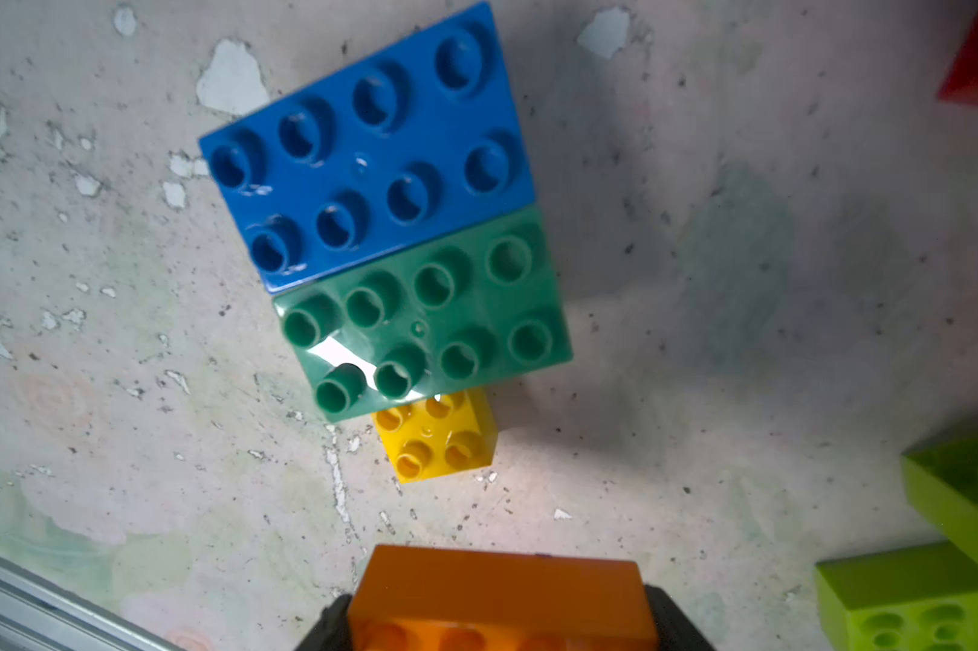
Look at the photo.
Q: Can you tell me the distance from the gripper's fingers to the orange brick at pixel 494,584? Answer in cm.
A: 1.2
